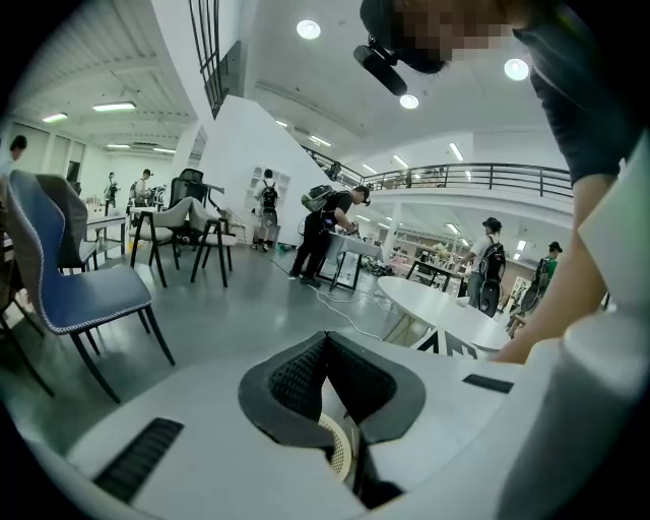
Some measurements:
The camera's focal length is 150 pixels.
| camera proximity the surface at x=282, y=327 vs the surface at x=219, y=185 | The surface at x=282, y=327. |
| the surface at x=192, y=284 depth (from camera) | 1.26 metres. |
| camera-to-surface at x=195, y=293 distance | 1.16 metres. |
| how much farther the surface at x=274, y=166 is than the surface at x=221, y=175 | 0.56 metres. |
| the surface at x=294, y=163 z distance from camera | 4.11 metres. |
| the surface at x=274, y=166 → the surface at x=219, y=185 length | 1.58 metres. |
